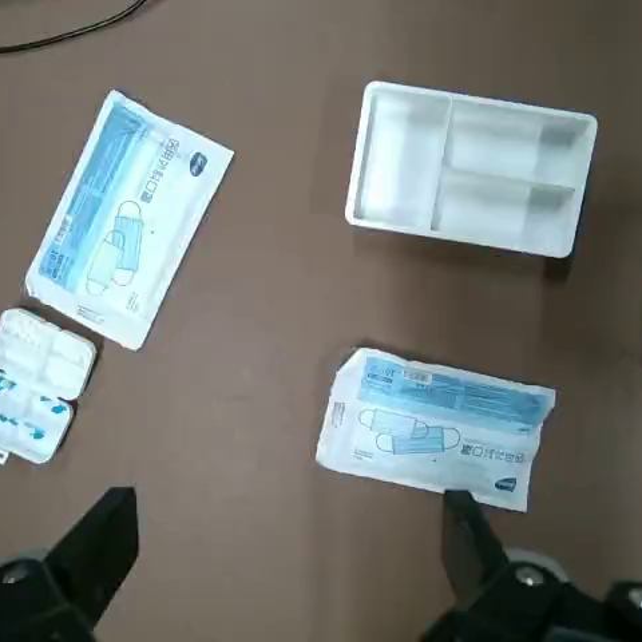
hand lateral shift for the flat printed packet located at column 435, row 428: Right: 12.7 cm.
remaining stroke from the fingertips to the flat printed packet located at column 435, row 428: 40.6 cm.
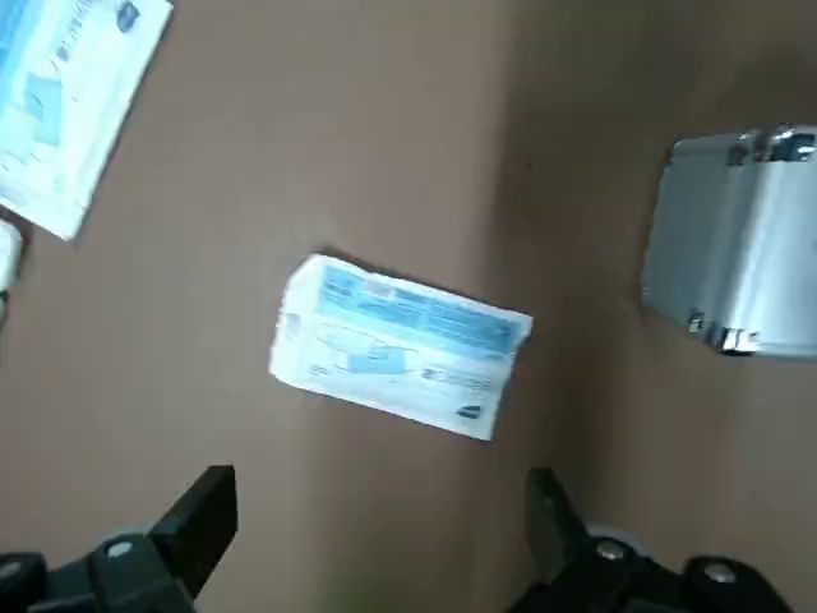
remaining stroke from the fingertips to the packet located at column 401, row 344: 34.4 cm.
